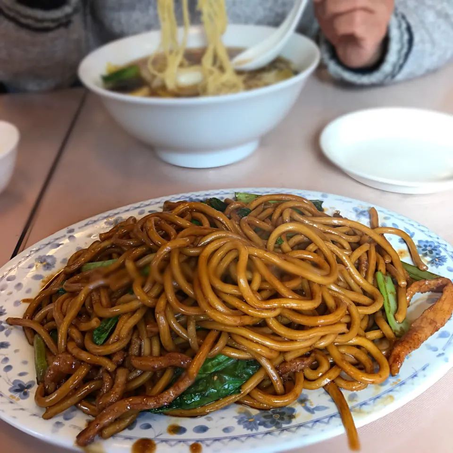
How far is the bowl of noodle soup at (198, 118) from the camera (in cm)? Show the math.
Edge pixels: (78, 77), (319, 54)
Actual size ≈ 21.3 cm
Apparent size = √((319 − 78)² + (77 − 54)²) = 242 px
Focal length ≈ 520 px
Depth = focal length × actual size ÷ apparent size = 520 × 21.3 ÷ 242 = 45.8 cm
